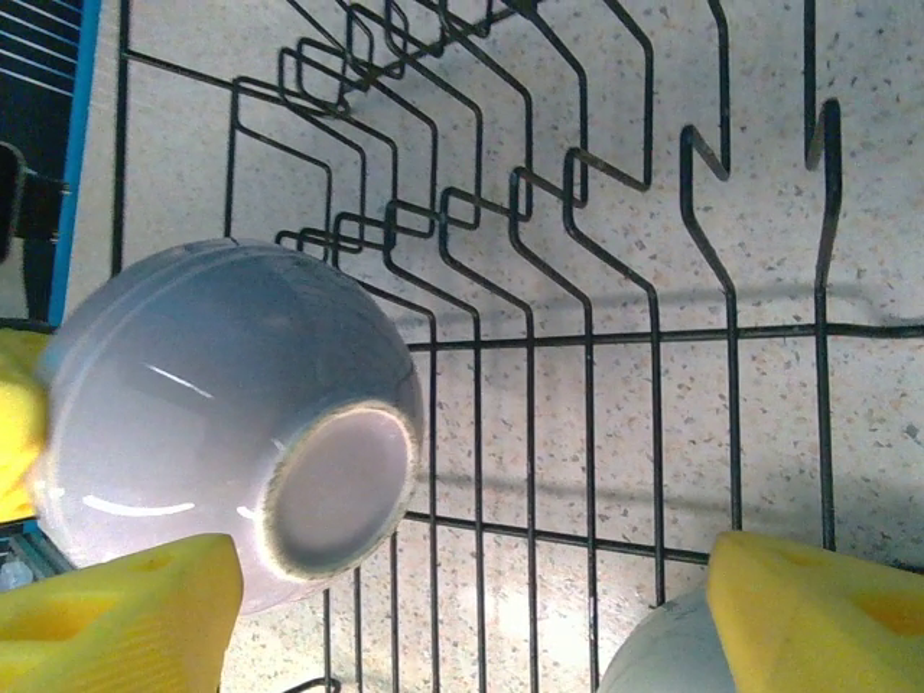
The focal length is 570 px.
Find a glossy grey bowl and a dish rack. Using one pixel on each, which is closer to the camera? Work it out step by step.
Glossy grey bowl: pixel (236, 390), depth ≈ 12.7 cm
Dish rack: pixel (364, 64), depth ≈ 31.5 cm
Comparison: 12.7 < 31.5
Closer: glossy grey bowl
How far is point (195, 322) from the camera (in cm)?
13.0
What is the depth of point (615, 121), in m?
0.240
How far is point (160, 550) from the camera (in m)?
0.083
